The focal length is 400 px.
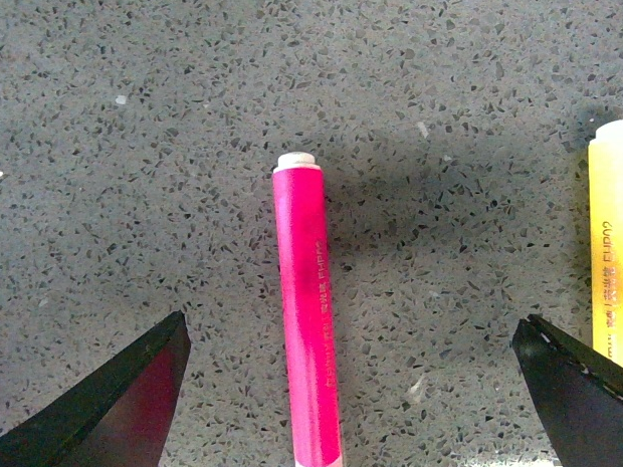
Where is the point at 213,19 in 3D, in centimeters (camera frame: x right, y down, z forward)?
(-3.4, -7.4, 13.8)

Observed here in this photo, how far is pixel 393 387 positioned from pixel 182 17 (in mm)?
146

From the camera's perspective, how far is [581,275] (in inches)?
4.80

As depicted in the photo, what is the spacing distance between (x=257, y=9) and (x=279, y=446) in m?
0.15

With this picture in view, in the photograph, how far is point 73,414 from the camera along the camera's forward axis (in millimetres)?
66

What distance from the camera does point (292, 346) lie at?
0.406ft

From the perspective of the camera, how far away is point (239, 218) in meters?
0.14

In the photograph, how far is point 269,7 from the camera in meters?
0.14

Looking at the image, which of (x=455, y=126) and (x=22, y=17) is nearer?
(x=455, y=126)

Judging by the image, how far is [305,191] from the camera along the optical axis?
0.12m

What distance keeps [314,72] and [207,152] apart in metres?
0.04

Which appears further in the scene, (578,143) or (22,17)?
(22,17)

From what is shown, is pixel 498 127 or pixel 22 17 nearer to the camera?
pixel 498 127

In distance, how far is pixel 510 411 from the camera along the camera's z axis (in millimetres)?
124

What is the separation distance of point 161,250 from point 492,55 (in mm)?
127

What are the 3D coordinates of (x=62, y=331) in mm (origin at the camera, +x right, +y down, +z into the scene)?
(-91, 36, 146)

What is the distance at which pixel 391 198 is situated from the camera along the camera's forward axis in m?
0.13

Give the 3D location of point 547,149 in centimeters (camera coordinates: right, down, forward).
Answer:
(7.3, -2.6, 12.4)

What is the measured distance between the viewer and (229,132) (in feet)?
0.45

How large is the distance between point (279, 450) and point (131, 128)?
124 millimetres

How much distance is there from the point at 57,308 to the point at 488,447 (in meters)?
0.16
